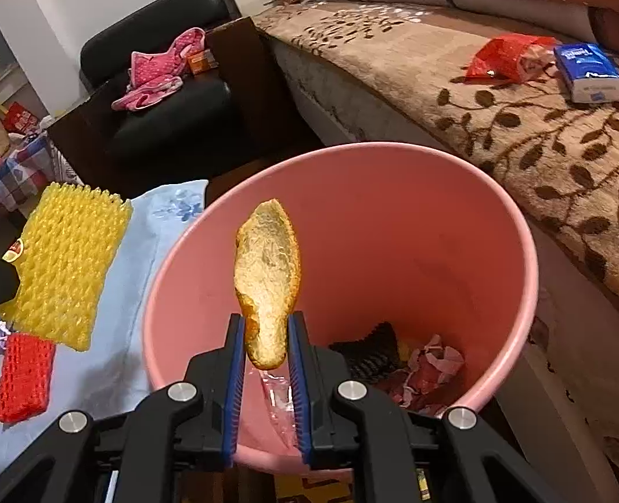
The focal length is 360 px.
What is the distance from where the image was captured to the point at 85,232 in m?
0.141

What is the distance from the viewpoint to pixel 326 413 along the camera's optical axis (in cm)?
7.7

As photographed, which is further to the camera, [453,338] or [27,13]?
[27,13]

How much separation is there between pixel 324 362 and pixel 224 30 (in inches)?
49.53

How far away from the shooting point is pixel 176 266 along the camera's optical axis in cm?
22.8

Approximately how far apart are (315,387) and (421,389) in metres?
0.243

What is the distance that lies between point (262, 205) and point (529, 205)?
20.6cm

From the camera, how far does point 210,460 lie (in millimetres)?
65

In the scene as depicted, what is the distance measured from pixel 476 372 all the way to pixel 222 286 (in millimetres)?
219

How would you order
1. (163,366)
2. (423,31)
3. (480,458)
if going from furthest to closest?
(423,31) → (163,366) → (480,458)

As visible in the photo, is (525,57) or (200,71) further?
(200,71)

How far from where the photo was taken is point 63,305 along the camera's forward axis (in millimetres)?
123

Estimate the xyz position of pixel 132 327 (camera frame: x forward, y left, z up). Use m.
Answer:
(0.233, 0.127, -0.057)

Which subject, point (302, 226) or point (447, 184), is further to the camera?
point (302, 226)

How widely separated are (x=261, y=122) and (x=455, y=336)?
3.831ft

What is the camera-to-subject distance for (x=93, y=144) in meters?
1.138

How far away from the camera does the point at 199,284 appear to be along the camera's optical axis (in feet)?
0.793

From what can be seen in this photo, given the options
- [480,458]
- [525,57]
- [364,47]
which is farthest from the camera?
[364,47]

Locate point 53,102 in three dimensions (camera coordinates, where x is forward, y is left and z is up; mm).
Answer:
(1470, 1395, 820)

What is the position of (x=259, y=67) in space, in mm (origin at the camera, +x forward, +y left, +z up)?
(1150, 165, 659)

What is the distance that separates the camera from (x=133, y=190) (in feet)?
4.295

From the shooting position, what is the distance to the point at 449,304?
0.961 feet

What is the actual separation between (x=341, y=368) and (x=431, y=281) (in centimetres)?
22.7
